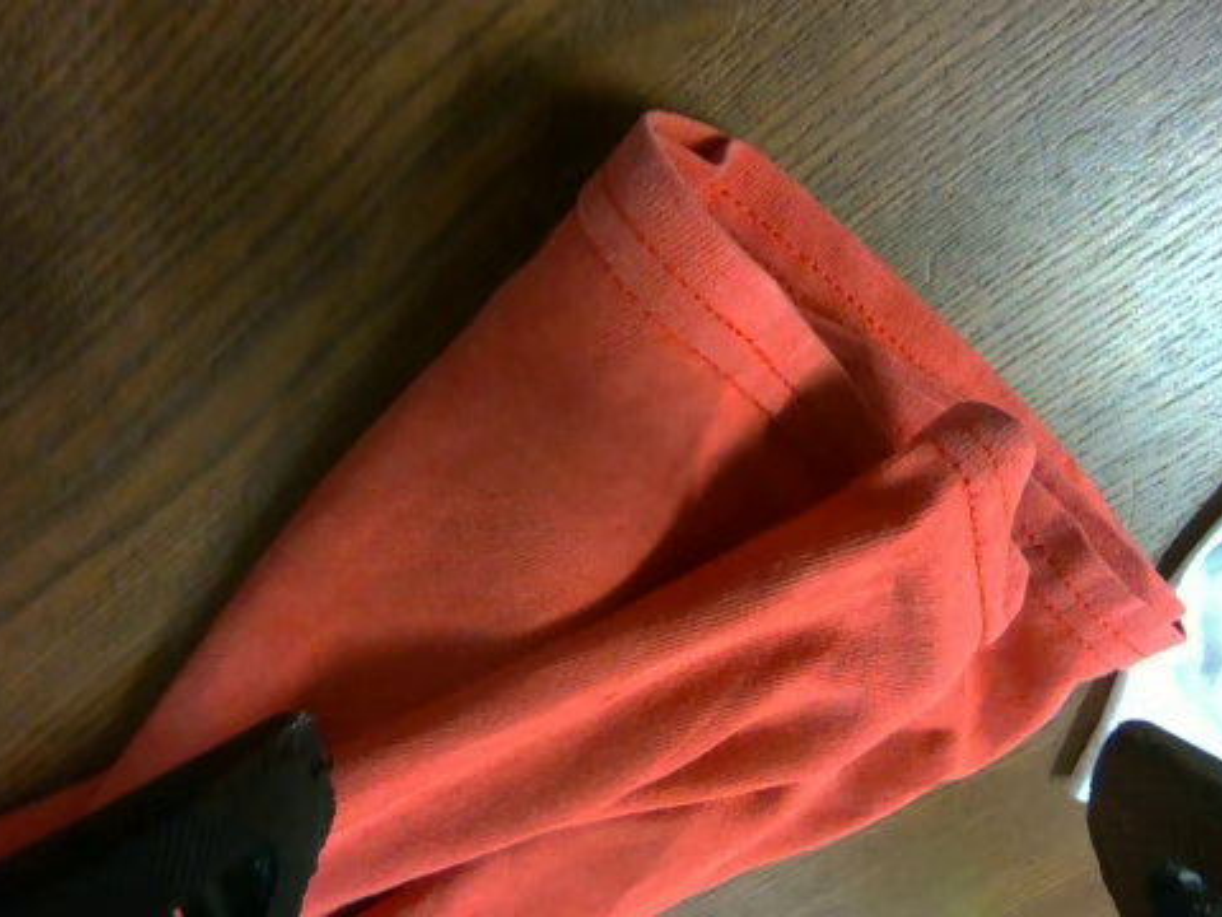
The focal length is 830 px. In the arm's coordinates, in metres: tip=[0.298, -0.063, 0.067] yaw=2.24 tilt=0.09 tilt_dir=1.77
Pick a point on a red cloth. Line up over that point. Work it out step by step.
Red cloth: pixel (709, 571)
Going straight down, the gripper lands at: (684, 503)
Gap right in the picture ≈ 0.004 m
Gap up in the picture ≈ -0.012 m
Picture right, in the arm's axes = (cos(yaw), sin(yaw)) = (cos(2.24), sin(2.24)) = (-0.620, 0.784)
Picture up, in the arm's axes = (-sin(yaw), cos(yaw)) = (-0.784, -0.620)
Move = gap right · picture right + gap up · picture up = 0.004 · (-0.620, 0.784) + (-0.012) · (-0.784, -0.620) = (0.007, 0.011) m
New position = tip + move = (0.298, -0.063) + (0.007, 0.011) = (0.305, -0.052) m
Length of the move = √(0.007² + 0.011²) = 0.013 m
Lined up before the move (within 0.02 m)? 0.013 < 0.02, so yes
